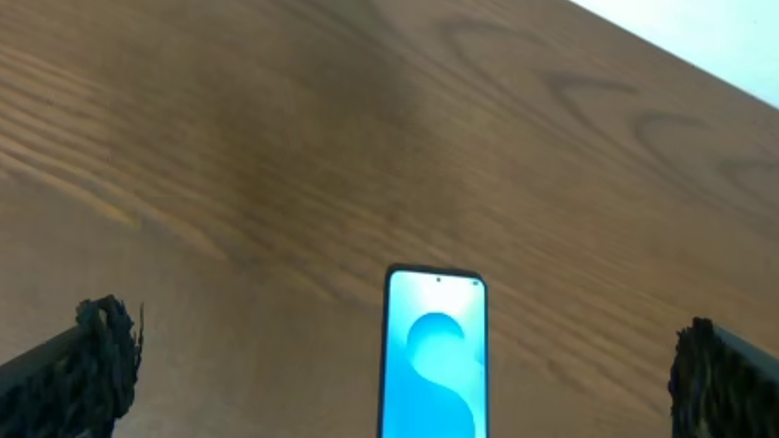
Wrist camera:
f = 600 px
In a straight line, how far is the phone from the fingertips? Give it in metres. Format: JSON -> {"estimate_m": 0.326}
